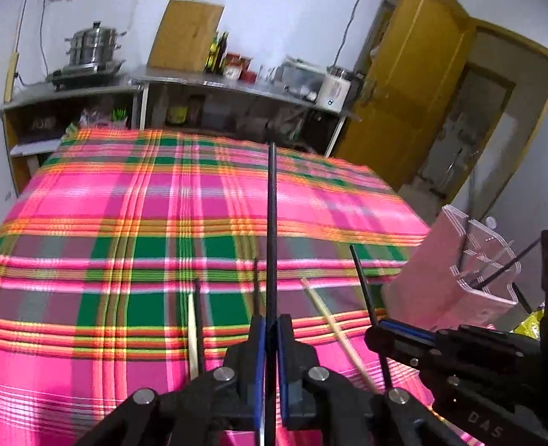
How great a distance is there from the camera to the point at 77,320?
0.164 m

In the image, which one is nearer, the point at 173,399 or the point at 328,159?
the point at 173,399

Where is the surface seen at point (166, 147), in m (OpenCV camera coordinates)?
(-0.197, -0.144, 0.441)

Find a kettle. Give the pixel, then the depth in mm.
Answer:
(336, 89), 1182 mm

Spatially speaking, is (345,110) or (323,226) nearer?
(323,226)

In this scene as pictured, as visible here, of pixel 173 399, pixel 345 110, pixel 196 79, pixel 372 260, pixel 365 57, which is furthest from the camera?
pixel 365 57

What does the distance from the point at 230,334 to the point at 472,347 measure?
7.53 inches

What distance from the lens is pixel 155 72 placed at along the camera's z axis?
998 mm

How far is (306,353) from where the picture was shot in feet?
0.282

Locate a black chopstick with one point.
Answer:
[272,226]

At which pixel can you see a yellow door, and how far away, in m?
(413, 103), 1.464 m

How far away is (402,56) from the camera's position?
3.950ft

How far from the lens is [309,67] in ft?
4.097

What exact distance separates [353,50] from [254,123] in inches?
35.08

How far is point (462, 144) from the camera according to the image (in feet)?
10.214

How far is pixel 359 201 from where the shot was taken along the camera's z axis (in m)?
0.493

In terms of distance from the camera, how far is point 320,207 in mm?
414

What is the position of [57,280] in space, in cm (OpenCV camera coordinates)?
(-20.9, 4.8, 18.2)

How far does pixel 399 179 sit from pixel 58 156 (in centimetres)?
215.9

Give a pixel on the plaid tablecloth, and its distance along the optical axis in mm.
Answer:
[103,226], 253 mm

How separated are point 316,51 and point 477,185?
2.202 metres

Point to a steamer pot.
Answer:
(93, 48)
